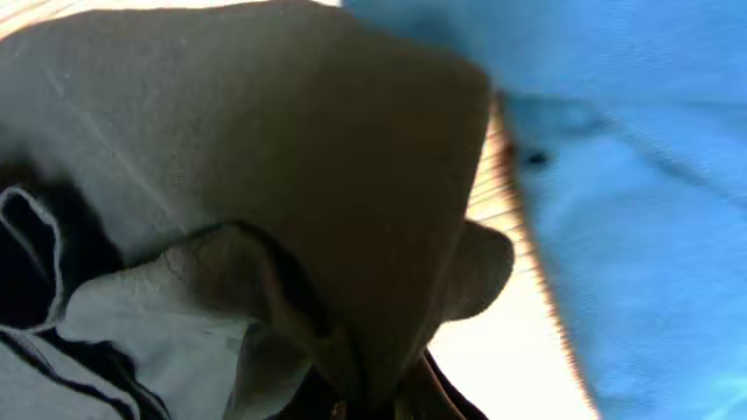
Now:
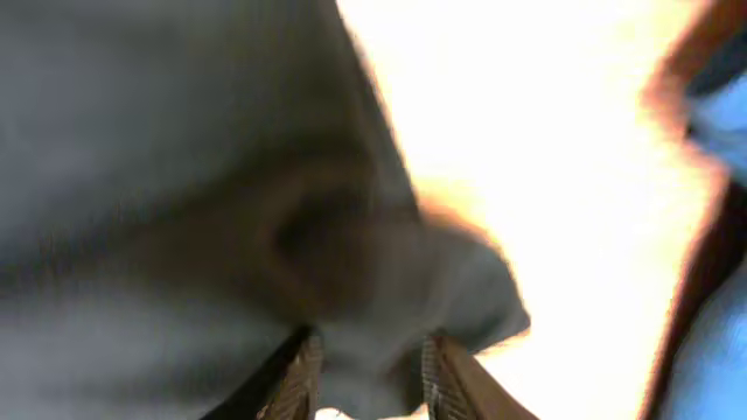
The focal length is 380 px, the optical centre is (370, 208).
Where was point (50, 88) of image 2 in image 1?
out of view
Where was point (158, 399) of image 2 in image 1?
out of view
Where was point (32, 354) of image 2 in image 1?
out of view
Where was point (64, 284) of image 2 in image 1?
out of view
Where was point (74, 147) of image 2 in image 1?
out of view
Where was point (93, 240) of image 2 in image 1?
out of view
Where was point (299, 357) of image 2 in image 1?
on the gripper
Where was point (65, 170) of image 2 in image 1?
out of view
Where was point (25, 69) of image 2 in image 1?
out of view
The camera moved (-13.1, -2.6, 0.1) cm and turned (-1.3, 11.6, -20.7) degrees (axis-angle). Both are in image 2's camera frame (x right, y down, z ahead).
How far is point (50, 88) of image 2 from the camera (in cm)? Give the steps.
In image 1: out of view, so can't triangulate
Depth: about 12.5 cm
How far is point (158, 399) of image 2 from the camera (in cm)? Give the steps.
In image 1: out of view, so can't triangulate
Depth: about 15.9 cm
